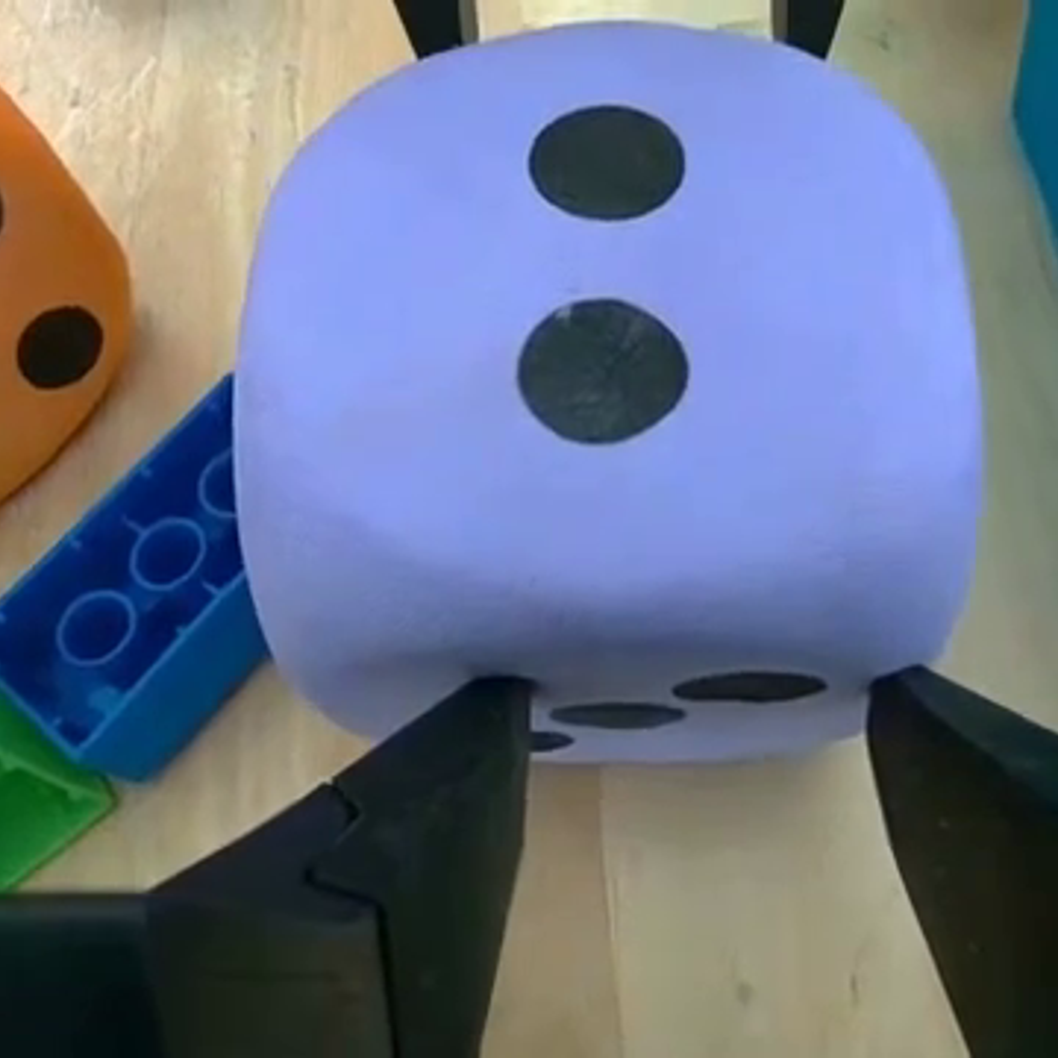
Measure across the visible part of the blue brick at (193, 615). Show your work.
True size: about 3.8 cm
Edge pixels: (88, 509), (252, 674)
Apparent size = sqrt((252 - 88)^2 + (674 - 509)^2) = 233 px
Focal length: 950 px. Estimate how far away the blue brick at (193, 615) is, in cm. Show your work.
Depth = focal length * true size / apparent size = 950 * 3.8 / 233 = 15.5 cm
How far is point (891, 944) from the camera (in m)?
0.14
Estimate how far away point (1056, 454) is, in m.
0.18
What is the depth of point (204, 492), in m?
0.16
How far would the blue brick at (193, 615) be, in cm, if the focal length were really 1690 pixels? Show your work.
Depth = focal length * true size / apparent size = 1690 * 3.8 / 233 = 27.6 cm
